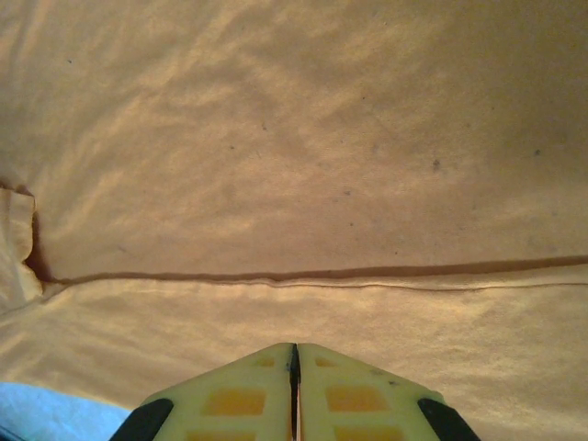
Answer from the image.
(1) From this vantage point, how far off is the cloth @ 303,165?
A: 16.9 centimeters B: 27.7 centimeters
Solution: A
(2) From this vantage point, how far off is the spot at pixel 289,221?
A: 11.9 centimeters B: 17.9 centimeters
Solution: B
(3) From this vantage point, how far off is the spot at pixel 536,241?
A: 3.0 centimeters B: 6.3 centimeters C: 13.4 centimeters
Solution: C
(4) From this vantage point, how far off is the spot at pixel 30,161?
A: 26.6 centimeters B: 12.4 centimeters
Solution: A
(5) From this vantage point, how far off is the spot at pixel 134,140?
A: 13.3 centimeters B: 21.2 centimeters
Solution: B
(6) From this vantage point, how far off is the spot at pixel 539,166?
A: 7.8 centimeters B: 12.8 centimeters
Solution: B
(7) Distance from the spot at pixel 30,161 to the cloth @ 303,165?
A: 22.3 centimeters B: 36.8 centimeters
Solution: A
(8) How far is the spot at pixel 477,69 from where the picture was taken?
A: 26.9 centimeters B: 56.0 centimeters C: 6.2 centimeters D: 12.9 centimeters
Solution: D
